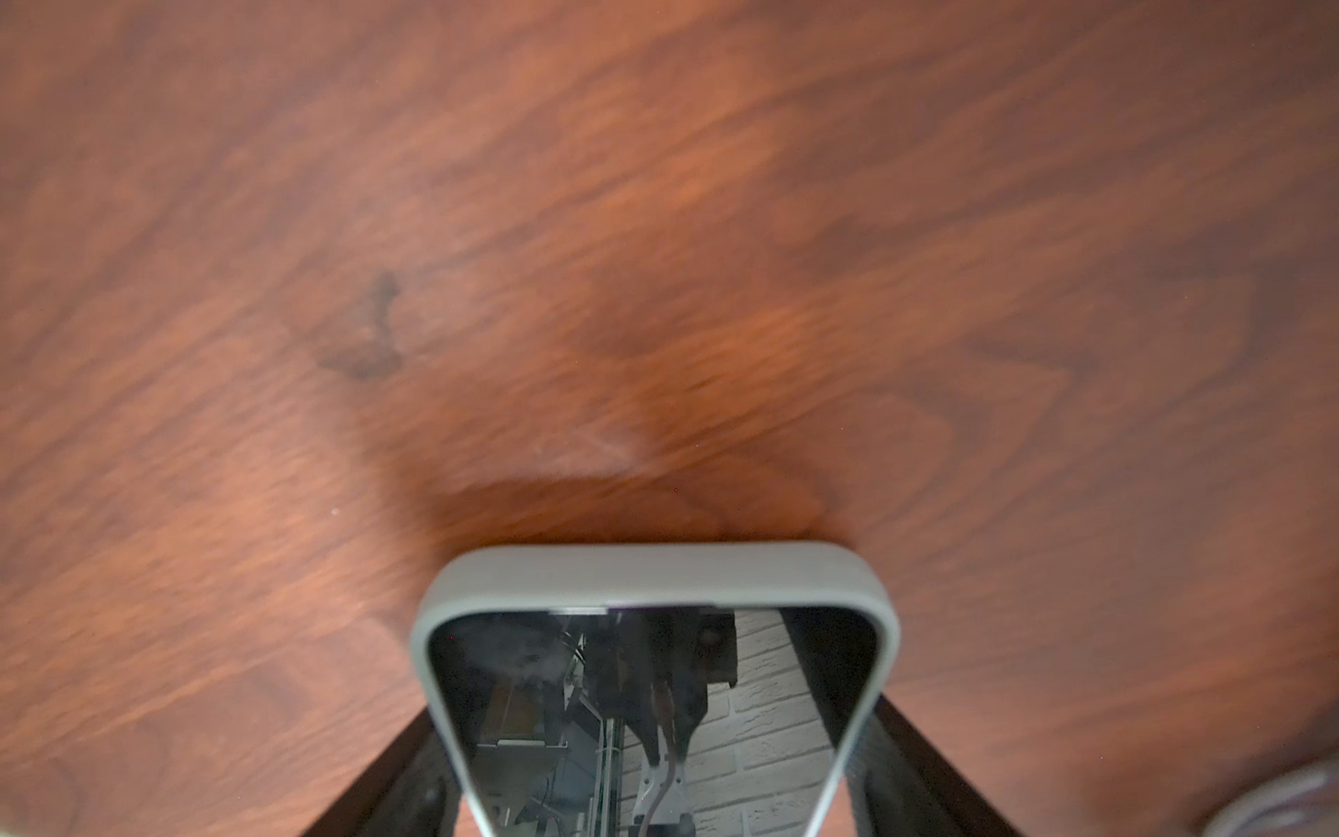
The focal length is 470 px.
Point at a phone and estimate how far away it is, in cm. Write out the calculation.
Pixel: (653, 687)
Edges: (425, 689), (880, 689)
Size in pixels = 880 - 425 = 455 px
Real size ≈ 7.4 cm
Depth = focal length * real size / size in pixels = 470 * 7.4 / 455 = 7.6 cm
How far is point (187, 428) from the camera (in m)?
0.06
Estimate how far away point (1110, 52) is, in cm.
4.3
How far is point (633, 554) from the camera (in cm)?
6.8
